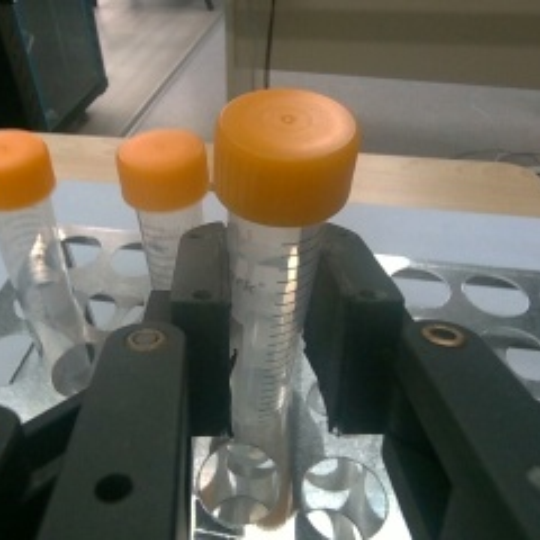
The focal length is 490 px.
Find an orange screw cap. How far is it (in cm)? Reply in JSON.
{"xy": [286, 129], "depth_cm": 6.1}
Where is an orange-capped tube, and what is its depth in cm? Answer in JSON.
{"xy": [160, 158], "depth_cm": 11.1}
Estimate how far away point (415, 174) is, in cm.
37.4
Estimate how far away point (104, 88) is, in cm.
194.9
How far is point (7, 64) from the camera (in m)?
1.325
